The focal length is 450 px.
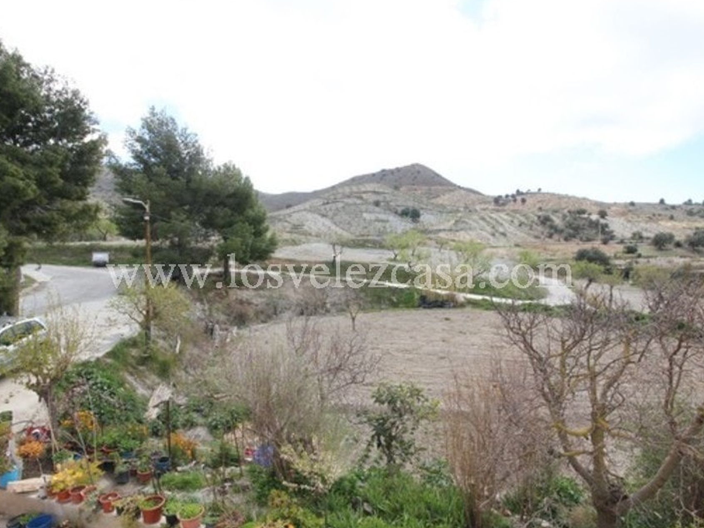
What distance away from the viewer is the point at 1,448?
25.7ft

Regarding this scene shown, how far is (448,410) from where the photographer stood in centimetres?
793

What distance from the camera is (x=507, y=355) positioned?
62.6 ft

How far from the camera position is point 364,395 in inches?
621

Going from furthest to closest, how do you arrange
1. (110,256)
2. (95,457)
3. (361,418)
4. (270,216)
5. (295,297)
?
(270,216) > (110,256) > (295,297) > (361,418) > (95,457)

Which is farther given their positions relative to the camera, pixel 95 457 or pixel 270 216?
pixel 270 216

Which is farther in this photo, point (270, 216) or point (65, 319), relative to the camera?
point (270, 216)

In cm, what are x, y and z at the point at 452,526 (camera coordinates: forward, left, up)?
(663, -149, -391)

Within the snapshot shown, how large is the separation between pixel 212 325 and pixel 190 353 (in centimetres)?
433

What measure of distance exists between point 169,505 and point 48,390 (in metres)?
3.69

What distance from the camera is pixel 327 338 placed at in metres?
22.6

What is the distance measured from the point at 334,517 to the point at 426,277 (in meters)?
31.8

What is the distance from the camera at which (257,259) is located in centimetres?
2689

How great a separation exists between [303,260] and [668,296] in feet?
127

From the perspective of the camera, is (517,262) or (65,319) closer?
(65,319)

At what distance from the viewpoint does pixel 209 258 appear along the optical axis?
26434 mm

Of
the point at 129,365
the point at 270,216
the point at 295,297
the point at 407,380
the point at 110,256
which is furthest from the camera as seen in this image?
the point at 270,216

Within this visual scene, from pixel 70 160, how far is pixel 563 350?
54.2ft

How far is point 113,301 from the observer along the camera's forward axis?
15922mm

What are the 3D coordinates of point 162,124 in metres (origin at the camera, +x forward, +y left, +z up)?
(25.95, 11.10, 8.19)

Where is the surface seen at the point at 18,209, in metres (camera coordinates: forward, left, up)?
(14.24, 10.85, 1.75)

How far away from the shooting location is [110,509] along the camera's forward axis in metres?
6.49

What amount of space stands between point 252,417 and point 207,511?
1760mm
